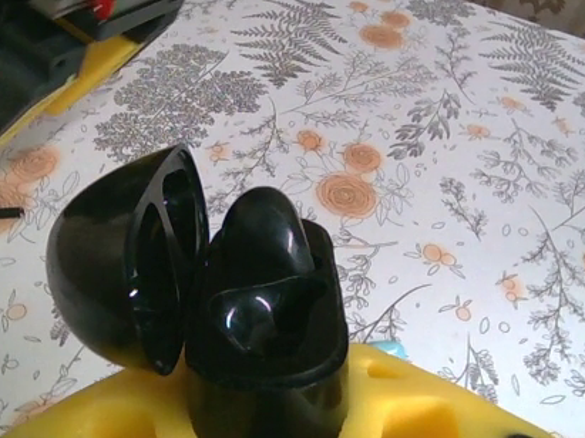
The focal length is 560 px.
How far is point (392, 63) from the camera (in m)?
0.49
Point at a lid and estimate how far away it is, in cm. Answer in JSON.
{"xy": [141, 283], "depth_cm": 6.3}
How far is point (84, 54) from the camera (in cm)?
19.0
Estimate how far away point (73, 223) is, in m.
0.07
